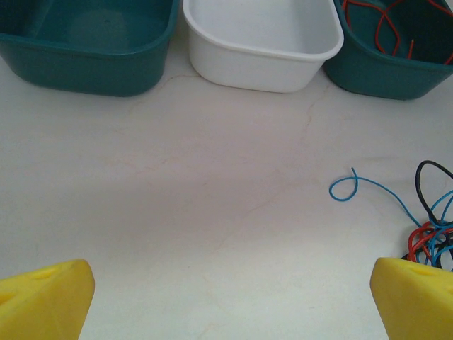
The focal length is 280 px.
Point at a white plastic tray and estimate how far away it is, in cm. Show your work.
Pixel: (262, 71)
Opposite edges: (189, 46), (340, 46)
Size in the image = 340 - 189 = 151 px
True size ≈ 14.9 cm
Depth = focal length · true size / size in the image = 280 · 14.9 / 151 = 27.6 cm
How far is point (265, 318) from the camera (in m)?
0.205
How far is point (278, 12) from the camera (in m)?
0.387
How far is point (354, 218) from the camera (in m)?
0.258
